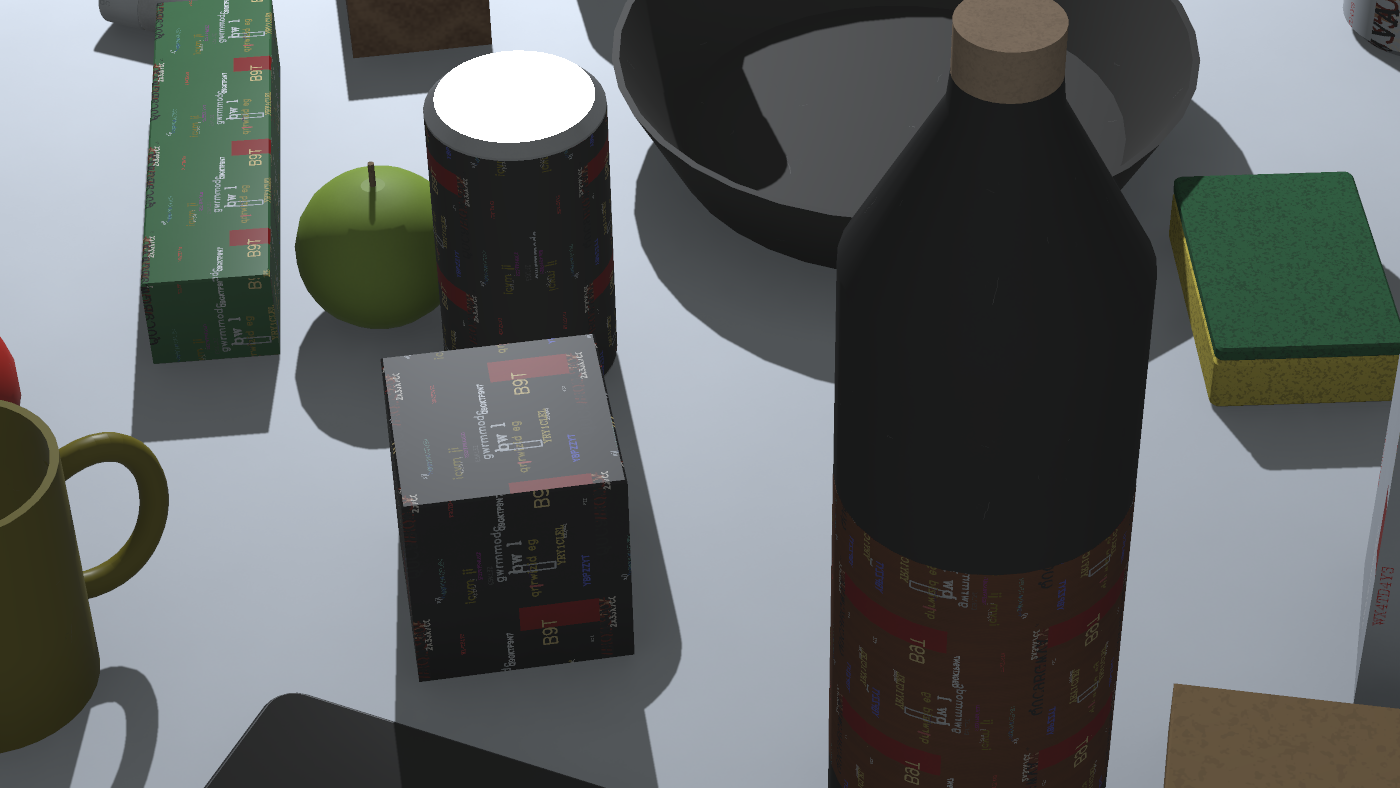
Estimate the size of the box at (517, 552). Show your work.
Real size ≈ 11.1 cm
Edge pixels: (494, 345), (531, 667)
Size in pixels = √((531 − 494)² + (667 − 345)²) = 324 px
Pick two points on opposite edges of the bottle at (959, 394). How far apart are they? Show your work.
Real size ≈ 8.6 cm
Edge pixels: (834, 392), (1144, 397)
Size in pixels = √((1144 − 834)² + (397 − 392)²) = 310 px
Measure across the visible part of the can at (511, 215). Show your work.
Real size ≈ 6.5 cm
Edge pixels: (433, 219), (611, 211)
Size in pixels = √((611 − 433)² + (219 − 211)²) = 178 px
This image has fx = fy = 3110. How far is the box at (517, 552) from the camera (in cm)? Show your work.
Depth = focal length × real size / size in pixels = 3110 × 11.1 / 324 = 106.5 cm
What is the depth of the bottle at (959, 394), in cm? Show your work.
Depth = focal length × real size / size in pixels = 3110 × 8.6 / 310 = 86.3 cm
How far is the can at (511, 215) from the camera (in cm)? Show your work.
Depth = focal length × real size / size in pixels = 3110 × 6.5 / 178 = 113.6 cm
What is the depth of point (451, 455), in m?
1.03
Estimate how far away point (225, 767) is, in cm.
102.0
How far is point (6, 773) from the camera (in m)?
1.03
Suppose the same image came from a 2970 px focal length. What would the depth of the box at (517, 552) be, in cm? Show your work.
Depth = focal length × real size / size in pixels = 2970 × 11.1 / 324 = 101.8 cm
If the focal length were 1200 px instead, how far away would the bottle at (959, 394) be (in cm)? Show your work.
Depth = focal length × real size / size in pixels = 1200 × 8.6 / 310 = 33.3 cm
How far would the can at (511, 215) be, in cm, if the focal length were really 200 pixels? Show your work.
Depth = focal length × real size / size in pixels = 200 × 6.5 / 178 = 7.3 cm
